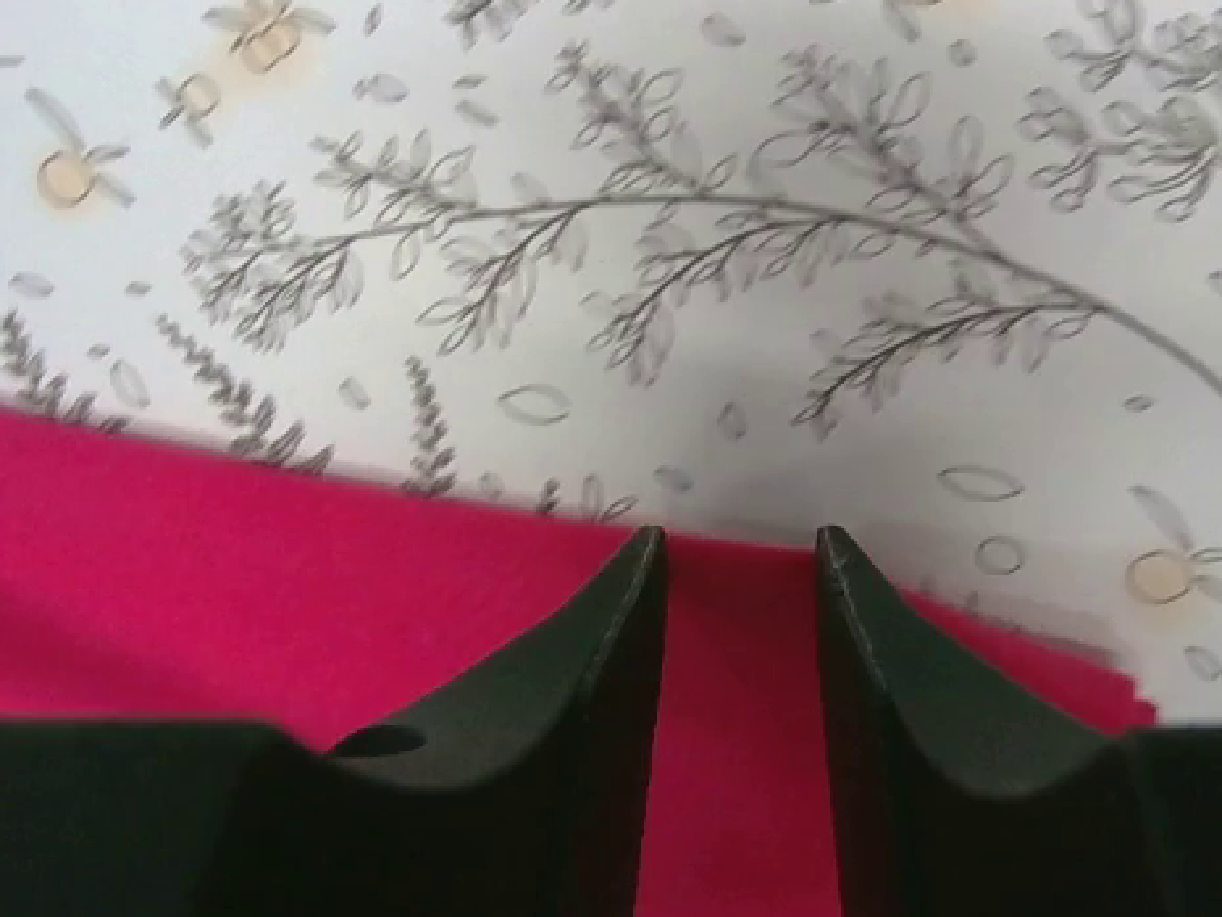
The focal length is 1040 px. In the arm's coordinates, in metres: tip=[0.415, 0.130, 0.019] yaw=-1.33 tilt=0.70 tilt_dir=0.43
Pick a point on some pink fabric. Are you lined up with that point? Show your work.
Pink fabric: pixel (90, 576)
Spot straight below the gripper: (744, 539)
Gap right in the image ≈ -0.112 m
Gap up in the image ≈ -0.012 m
Image right, in the arm's axes = (cos(yaw), sin(yaw)) = (cos(-1.33), sin(-1.33)) = (0.238, -0.971)
Image up, in the arm's axes = (-sin(yaw), cos(yaw)) = (0.971, 0.238)
Move = gap right × image right + gap up × image up = -0.112 × (0.238, -0.971) + (-0.012) × (0.971, 0.238) = (-0.038, 0.106) m
Target = tip + move = (0.415, 0.130) + (-0.038, 0.106) = (0.377, 0.236) m
Distance to move = √((-0.038)² + 0.106²) = 0.113 m
Lined up (within 0.02 m)? 0.113 ≥ 0.02, so no
